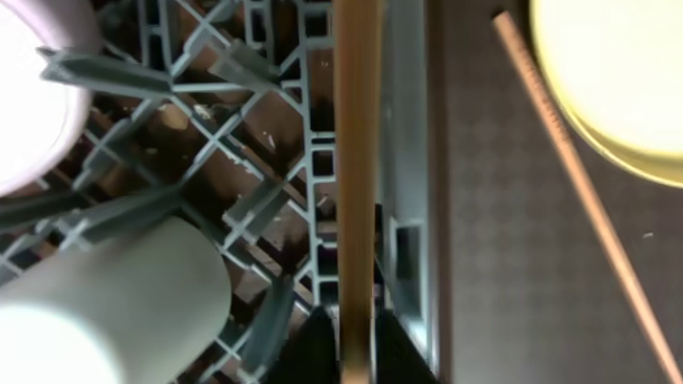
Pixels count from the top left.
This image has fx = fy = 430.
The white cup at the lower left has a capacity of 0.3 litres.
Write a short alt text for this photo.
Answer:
Close view of a grey rack holding pale cups, with a thin stick and a round yellow item to the right.
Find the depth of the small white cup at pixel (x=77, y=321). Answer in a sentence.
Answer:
It's about 12.6 cm away.
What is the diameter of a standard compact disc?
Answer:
A standard compact disc is 12 centimetres in diameter.
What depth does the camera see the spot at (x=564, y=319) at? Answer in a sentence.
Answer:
The camera is 23.6 cm from the spot at (x=564, y=319).
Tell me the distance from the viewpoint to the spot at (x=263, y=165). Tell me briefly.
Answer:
About 21.7 cm from the camera.
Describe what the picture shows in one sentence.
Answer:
A robot or hand-held gripper camera looks down past a blurred wooden stick at a grey lattice rack with pale cups on the left and a dark surface with a thin brown stick and a round yellow item on the right.
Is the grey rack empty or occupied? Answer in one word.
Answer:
Occupied
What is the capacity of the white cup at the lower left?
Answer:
The white cup at the lower left has a capacity of 0.3 litres.
